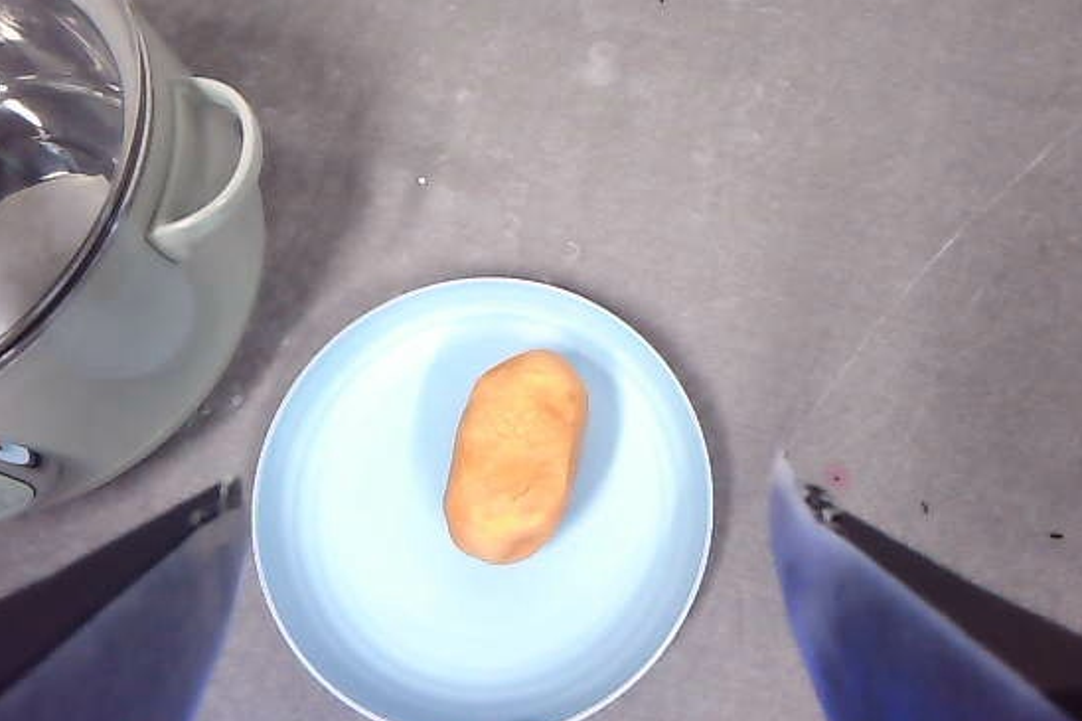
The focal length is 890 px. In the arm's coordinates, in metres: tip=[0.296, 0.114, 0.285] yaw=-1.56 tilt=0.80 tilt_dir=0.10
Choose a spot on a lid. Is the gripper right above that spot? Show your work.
Lid: at (4, 93)
Spot straight below the gripper: (564, 652)
Offset right in the picture ≈ -0.271 m
Offset up in the picture ≈ 0.254 m
Picture right, in the arm's axes = (cos(yaw), sin(yaw)) = (cos(-1.56), sin(-1.56)) = (0.011, -1.000)
Picture up, in the arm's axes = (-sin(yaw), cos(yaw)) = (1.000, 0.011)
Move = offset right × picture right + offset up × picture up = -0.271 × (0.011, -1.000) + 0.254 × (1.000, 0.011) = (0.251, 0.274) m
Goal = tip + move = (0.296, 0.114) + (0.251, 0.274) = (0.547, 0.388) m
Length of the move = √(0.251² + 0.274²) = 0.372 m
Lined up (within 0.02 m)? 0.372 ≥ 0.02, so no
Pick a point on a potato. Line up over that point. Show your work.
Potato: at (522, 429)
Spot straight below the gripper: (564, 652)
Offset right in the picture ≈ -0.014 m
Offset up in the picture ≈ 0.079 m
Picture right, in the arm's axes = (cos(yaw), sin(yaw)) = (cos(-1.56), sin(-1.56)) = (0.011, -1.000)
Picture up, in the arm's axes = (-sin(yaw), cos(yaw)) = (1.000, 0.011)
Move = offset right × picture right + offset up × picture up = -0.014 × (0.011, -1.000) + 0.079 × (1.000, 0.011) = (0.079, 0.015) m
Goal = tip + move = (0.296, 0.114) + (0.079, 0.015) = (0.375, 0.129) m
Length of the move = √(0.079² + 0.015²) = 0.080 m
Lined up already (within 0.02 m)? 0.080 ≥ 0.02, so no
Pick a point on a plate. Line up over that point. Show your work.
Plate: at (455, 648)
Spot straight below the gripper: (564, 652)
Offset right in the picture ≈ -0.047 m
Offset up in the picture ≈ 0.001 m
Picture right, in the arm's axes = (cos(yaw), sin(yaw)) = (cos(-1.56), sin(-1.56)) = (0.011, -1.000)
Picture up, in the arm's axes = (-sin(yaw), cos(yaw)) = (1.000, 0.011)
Move = offset right × picture right + offset up × picture up = -0.047 × (0.011, -1.000) + 0.001 × (1.000, 0.011) = (0.000, 0.047) m
Goal = tip + move = (0.296, 0.114) + (0.000, 0.047) = (0.296, 0.161) m
Length of the move = √(0.000² + 0.047²) = 0.047 m
Lined up already (within 0.02 m)? 0.047 ≥ 0.02, so no
